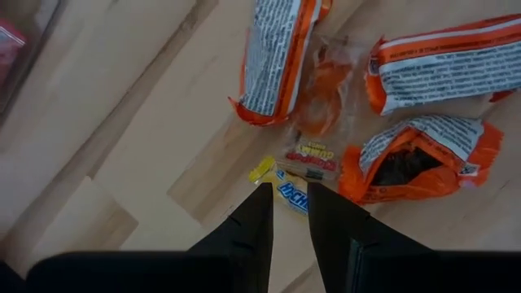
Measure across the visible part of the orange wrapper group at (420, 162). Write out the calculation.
True span ≈ 3.7 cm
Edge pixels: (417, 118), (423, 198)
Apparent span = sqrt((423 - 417)^2 + (198 - 118)^2) = 80 px
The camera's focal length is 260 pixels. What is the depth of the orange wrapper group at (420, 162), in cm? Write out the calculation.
Depth = focal length * true span / apparent span = 260 * 3.7 / 80 = 12.0 cm
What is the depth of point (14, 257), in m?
0.185
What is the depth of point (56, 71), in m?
0.157
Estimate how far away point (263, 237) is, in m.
0.070
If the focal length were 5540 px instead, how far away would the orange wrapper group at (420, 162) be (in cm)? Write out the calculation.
Depth = focal length * true span / apparent span = 5540 * 3.7 / 80 = 256.2 cm
